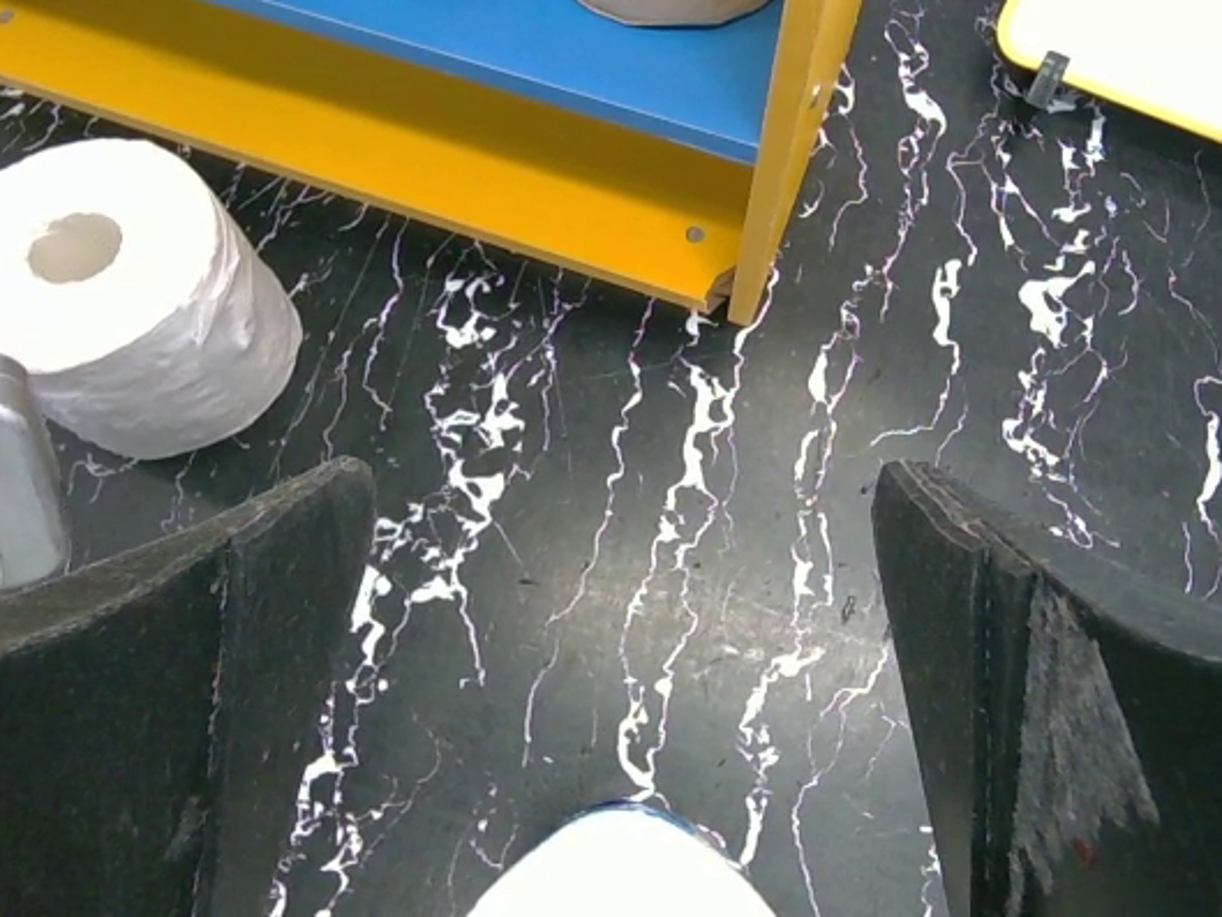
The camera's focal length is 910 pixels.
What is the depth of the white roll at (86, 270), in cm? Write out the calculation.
Physical size: about 14.2 cm
Opposite edges: (9, 168), (214, 441)
Size in the image = sqrt((214 - 9)^2 + (441 - 168)^2) = 341 px
Depth = focal length * physical size / size in the image = 910 * 14.2 / 341 = 37.9 cm
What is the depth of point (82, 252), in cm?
36.8
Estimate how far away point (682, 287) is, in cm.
46.3
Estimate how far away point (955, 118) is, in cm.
52.4
